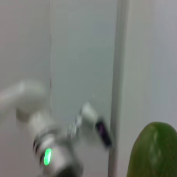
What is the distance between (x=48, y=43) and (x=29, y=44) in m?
0.108

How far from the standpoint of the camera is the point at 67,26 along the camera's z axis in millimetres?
1359

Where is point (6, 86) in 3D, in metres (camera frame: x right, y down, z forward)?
(-0.495, -0.014, 1.454)

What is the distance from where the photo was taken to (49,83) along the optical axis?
1459mm

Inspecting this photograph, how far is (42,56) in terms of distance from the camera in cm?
141.7

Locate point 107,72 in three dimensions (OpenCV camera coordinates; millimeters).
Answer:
(113, -95, 1426)

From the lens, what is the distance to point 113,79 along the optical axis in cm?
143.6

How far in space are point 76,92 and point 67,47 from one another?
277mm

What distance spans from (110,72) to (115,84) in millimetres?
74

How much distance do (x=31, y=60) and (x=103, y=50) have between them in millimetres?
432

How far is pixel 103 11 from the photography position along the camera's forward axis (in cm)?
133.2

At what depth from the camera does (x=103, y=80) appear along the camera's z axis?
1438 mm

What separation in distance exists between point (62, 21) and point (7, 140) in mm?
826

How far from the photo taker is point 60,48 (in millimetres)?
1392

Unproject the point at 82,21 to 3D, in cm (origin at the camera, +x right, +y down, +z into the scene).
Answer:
(-3.5, -38.2, 134.8)

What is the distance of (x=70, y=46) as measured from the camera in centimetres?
138.8

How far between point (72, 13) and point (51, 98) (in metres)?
0.518

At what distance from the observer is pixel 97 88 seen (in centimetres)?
145.2
